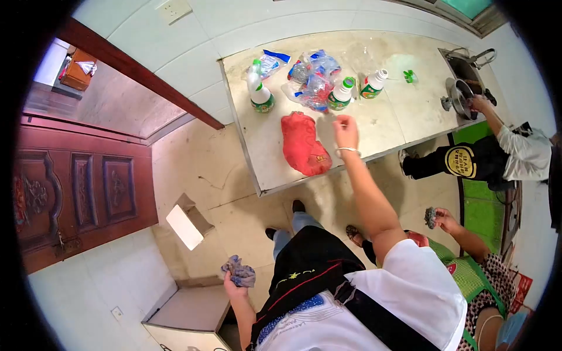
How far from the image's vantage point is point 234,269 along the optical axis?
0.557 m

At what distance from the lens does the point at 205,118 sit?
40.46 inches

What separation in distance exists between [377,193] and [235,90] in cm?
58.8

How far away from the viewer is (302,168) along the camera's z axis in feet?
1.911

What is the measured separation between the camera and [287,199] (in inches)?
54.33

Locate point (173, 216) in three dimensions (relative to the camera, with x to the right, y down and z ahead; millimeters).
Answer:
(-837, 222, 1112)

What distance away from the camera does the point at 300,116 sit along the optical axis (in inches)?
21.18

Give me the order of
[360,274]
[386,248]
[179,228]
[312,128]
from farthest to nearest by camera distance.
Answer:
[179,228]
[312,128]
[386,248]
[360,274]

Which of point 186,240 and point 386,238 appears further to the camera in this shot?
point 186,240

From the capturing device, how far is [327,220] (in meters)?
1.425

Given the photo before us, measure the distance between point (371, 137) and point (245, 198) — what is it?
3.421 feet

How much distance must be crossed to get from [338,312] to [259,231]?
48.13 inches

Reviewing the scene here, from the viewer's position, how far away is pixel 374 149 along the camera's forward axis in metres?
0.600

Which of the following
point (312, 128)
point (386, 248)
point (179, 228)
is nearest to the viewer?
point (386, 248)

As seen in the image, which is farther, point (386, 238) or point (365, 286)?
point (386, 238)

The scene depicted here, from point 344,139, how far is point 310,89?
24.6 centimetres

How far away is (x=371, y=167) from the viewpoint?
130.0 cm

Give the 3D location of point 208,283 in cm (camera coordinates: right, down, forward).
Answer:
(-75.2, 91.3, 140.0)

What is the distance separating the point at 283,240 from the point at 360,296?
0.936 m

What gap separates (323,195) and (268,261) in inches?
27.35

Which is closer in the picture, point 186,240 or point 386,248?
point 386,248

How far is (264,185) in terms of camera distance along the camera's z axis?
609 millimetres

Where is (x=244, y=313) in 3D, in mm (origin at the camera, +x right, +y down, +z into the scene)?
(-132, 380, 430)
